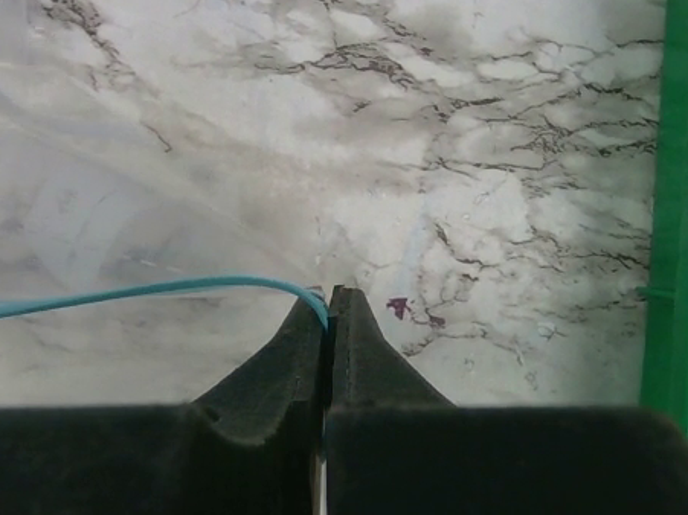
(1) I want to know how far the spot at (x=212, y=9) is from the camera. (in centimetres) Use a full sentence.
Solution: From the viewpoint of this photo, the spot at (x=212, y=9) is 25.3 centimeters away.
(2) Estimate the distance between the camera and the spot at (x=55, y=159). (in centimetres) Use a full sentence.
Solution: Looking through the camera, the spot at (x=55, y=159) is about 25.8 centimeters away.
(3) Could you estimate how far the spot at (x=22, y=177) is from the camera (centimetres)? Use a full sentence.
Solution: Relative to the camera, the spot at (x=22, y=177) sits at a depth of 25.9 centimeters.
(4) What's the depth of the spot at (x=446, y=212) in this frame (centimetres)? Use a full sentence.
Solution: In camera coordinates, the spot at (x=446, y=212) has a depth of 24.9 centimeters.
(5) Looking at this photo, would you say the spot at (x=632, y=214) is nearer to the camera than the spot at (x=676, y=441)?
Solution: nope
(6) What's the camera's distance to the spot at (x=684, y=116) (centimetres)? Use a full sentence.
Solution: Looking through the camera, the spot at (x=684, y=116) is about 21.2 centimeters away.
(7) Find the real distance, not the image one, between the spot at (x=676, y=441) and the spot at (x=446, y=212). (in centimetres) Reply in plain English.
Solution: Straight-line distance, the spot at (x=676, y=441) to the spot at (x=446, y=212): 22.0 centimeters.
